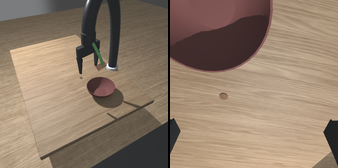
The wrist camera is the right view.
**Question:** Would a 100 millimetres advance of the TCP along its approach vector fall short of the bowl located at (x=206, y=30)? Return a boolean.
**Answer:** True

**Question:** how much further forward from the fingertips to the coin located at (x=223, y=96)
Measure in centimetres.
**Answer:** About 19.4 centimetres.

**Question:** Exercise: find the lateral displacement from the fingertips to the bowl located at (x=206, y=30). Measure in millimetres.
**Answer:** Probably 79 millimetres left.

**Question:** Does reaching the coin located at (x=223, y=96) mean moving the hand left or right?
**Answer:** The coin located at (x=223, y=96)? left.

